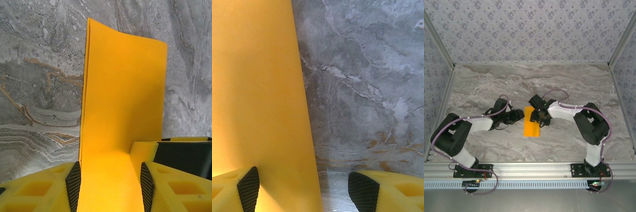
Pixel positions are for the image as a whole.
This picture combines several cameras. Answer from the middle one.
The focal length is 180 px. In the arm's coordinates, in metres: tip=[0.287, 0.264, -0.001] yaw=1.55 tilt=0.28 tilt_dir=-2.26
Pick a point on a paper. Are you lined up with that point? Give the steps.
Paper: pixel (234, 89)
Spot straight below the gripper: (308, 173)
Offset right in the image ≈ -0.034 m
Offset up in the image ≈ 0.045 m
Image right, in the arm's axes = (cos(yaw), sin(yaw)) = (cos(1.55), sin(1.55)) = (0.021, 1.000)
Image up, in the arm's axes = (-sin(yaw), cos(yaw)) = (-1.000, 0.021)
Move = offset right · image right + offset up · image up = -0.034 · (0.021, 1.000) + 0.045 · (-1.000, 0.021) = (-0.046, -0.033) m
New position = tip + move = (0.287, 0.264) + (-0.046, -0.033) = (0.241, 0.231) m
Length of the move = √((-0.046)² + (-0.033)²) = 0.057 m
Lined up (within 0.02 m)? 0.057 ≥ 0.02, so no
